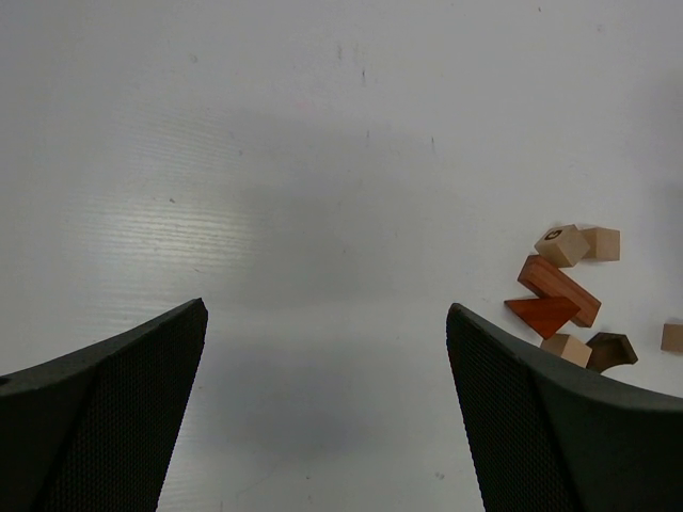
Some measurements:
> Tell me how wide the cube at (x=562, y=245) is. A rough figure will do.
4 cm
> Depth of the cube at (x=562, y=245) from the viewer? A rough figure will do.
39 cm
